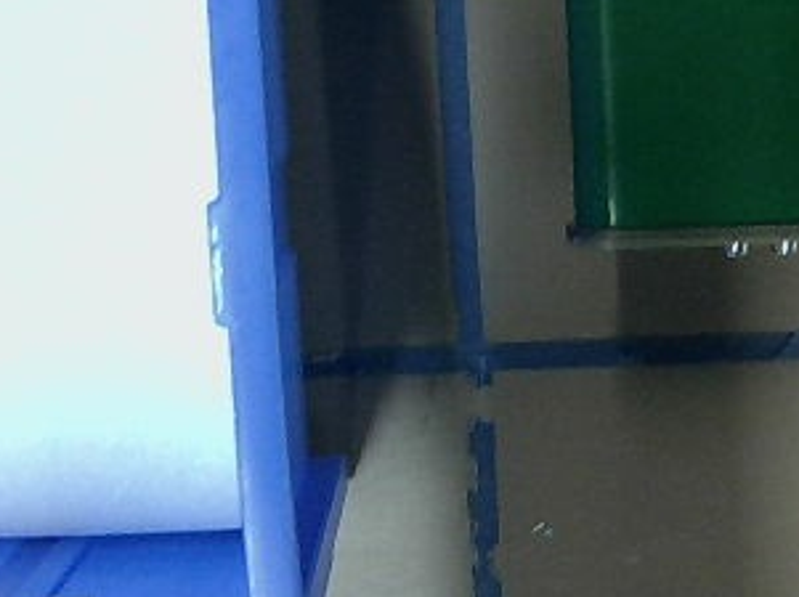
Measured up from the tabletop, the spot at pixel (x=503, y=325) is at 0.000 m.
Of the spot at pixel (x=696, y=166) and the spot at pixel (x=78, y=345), the spot at pixel (x=696, y=166) is higher.
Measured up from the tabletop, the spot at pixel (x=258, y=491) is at 0.135 m.
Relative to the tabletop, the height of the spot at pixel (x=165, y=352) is 0.034 m.
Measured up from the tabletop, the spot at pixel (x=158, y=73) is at 0.033 m.
